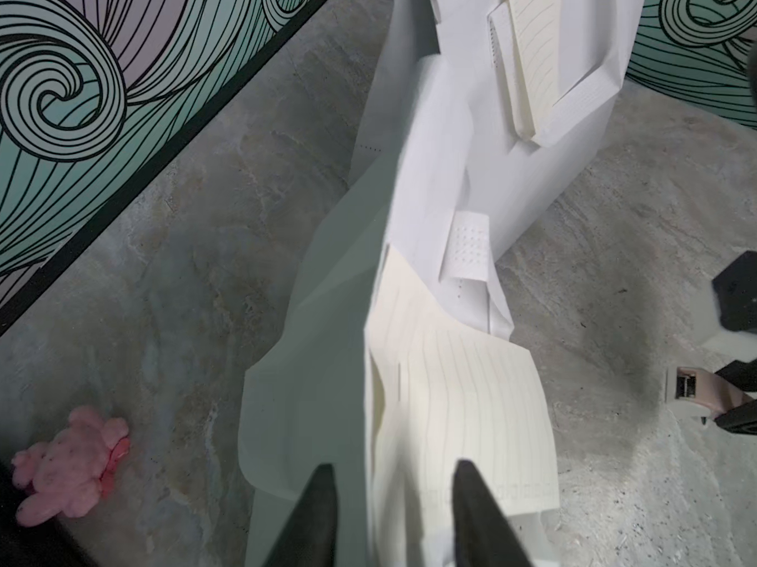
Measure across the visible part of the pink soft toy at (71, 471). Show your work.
Actual span ≈ 5.4 cm
Edges: (49, 442), (95, 503)
Apparent span = √((95 − 49)² + (503 − 442)²) = 76 px
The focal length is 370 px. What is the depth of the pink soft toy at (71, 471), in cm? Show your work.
Distance = focal length × actual span / apparent span = 370 × 5.4 / 76 = 26.3 cm
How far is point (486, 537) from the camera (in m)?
0.069
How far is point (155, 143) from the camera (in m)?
0.429
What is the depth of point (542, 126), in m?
0.260
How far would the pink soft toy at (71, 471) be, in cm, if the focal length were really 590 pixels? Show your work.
Distance = focal length × actual span / apparent span = 590 × 5.4 / 76 = 41.9 cm
